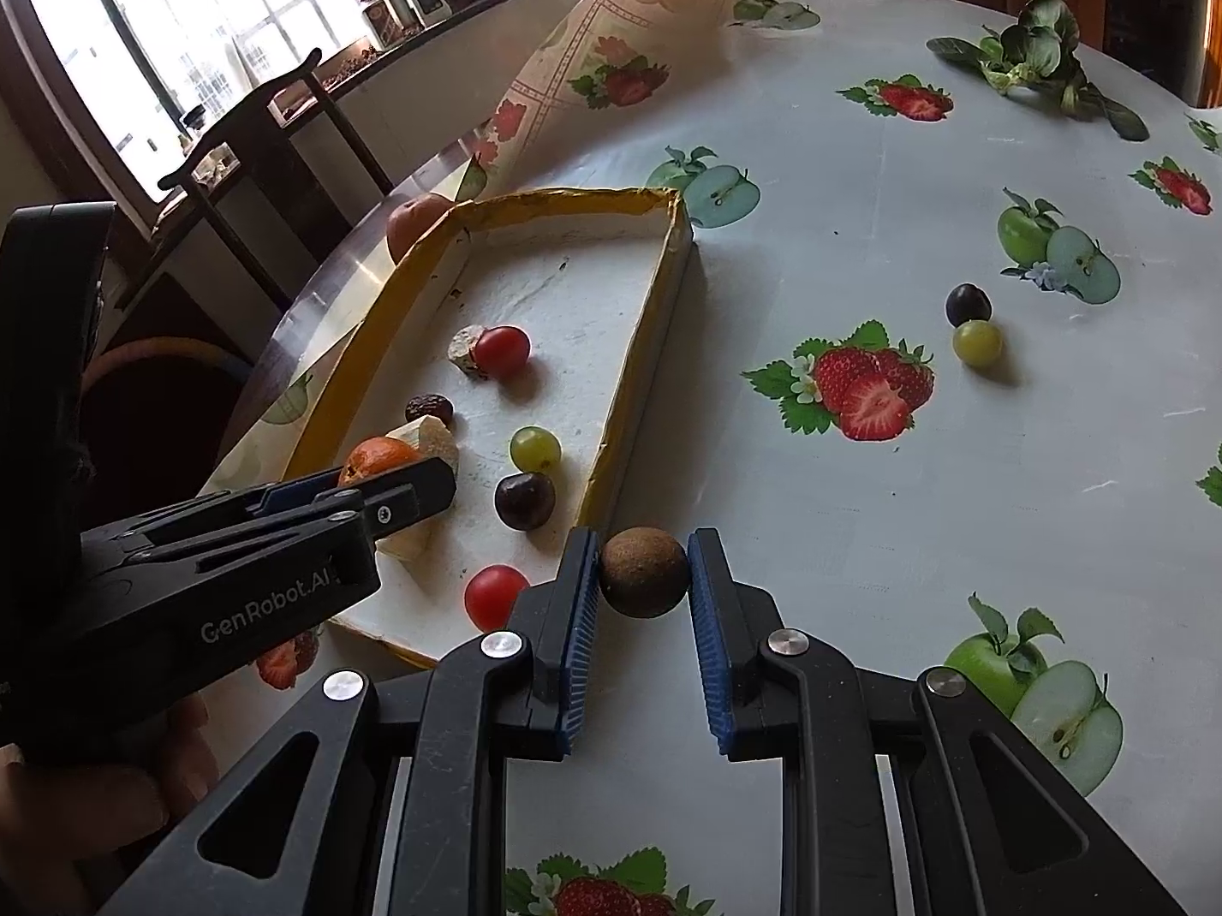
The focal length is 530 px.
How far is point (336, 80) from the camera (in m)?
0.927
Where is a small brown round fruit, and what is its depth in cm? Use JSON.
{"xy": [646, 577], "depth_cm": 10.5}
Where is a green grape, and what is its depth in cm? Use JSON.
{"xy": [537, 450], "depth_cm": 24.6}
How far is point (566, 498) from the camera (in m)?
0.247
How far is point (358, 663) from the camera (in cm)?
22.7
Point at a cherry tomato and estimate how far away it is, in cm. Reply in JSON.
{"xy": [489, 597], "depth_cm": 20.0}
